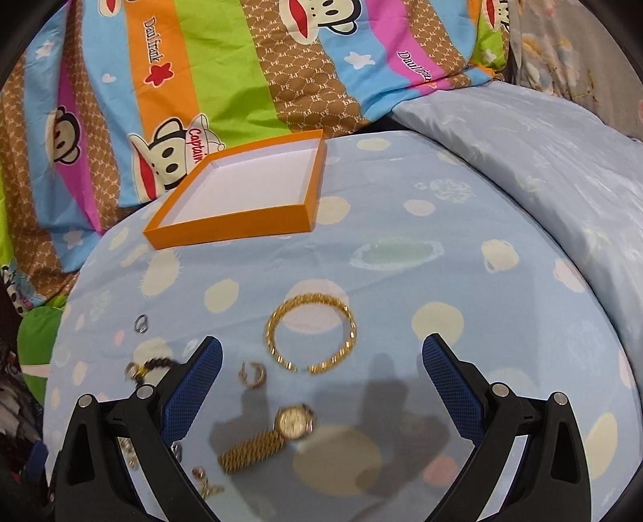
At what distance from the camera does the orange box at (240, 192) appear?

11.9 inches

For the gold watch at (265, 437) and the spot at pixel (230, 271), whose distance to the camera is larger?

the spot at pixel (230, 271)

What depth does the camera see the spot at pixel (332, 77) at?

15.5 inches

What's the distance from my viewpoint to the spot at pixel (256, 149)?

13.9 inches

How much distance separates the camera from the spot at pixel (390, 256)?

7.5 inches

I need the actual distance from the gold watch at (265, 437) to the orange box at (240, 192), not the on-screen one.

11.1 inches

